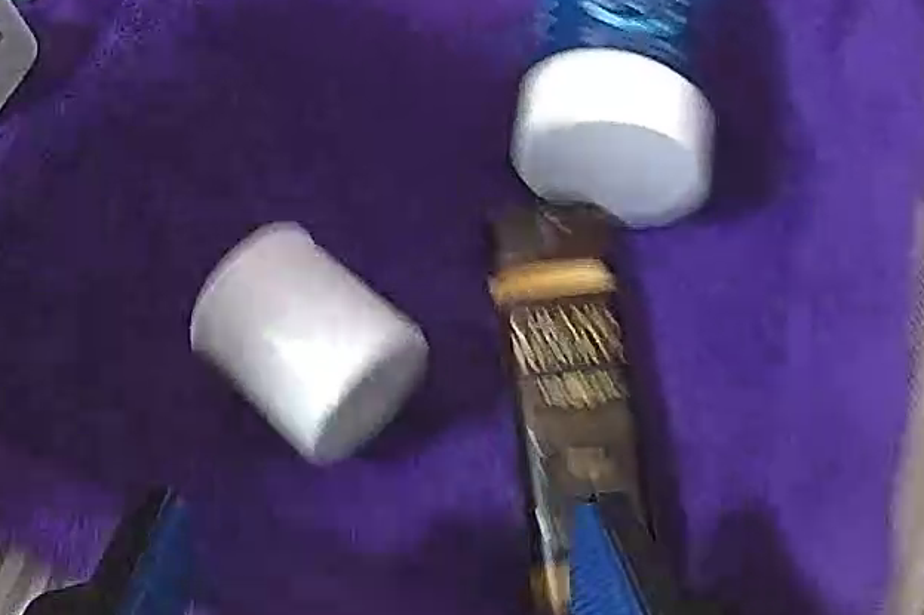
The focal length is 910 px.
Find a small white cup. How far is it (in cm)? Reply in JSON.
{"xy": [284, 319], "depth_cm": 15.1}
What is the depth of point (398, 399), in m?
0.163
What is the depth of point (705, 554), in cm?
14.5
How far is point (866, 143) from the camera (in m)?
0.154
